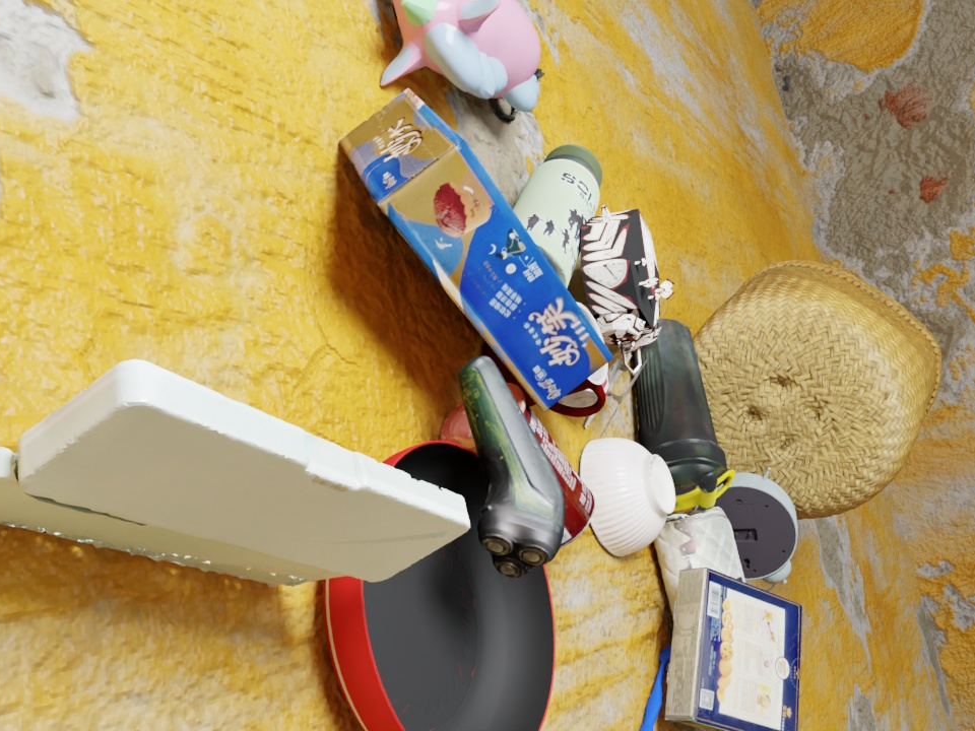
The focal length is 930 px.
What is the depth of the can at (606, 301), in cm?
98.8
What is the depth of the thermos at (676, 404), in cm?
103.5
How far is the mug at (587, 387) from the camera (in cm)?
80.1
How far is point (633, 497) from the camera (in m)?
0.879
